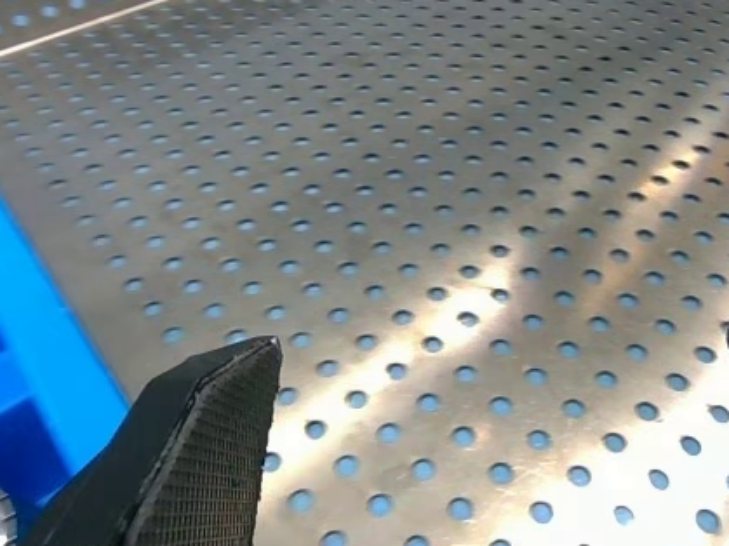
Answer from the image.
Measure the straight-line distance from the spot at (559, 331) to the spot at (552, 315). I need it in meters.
about 0.007 m
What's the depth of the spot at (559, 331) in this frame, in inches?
about 9.3 in
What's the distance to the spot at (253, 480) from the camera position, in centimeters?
about 9.5 cm
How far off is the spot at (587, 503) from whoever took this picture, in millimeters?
about 194 mm
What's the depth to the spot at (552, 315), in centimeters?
about 24.0 cm
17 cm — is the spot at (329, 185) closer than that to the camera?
nope
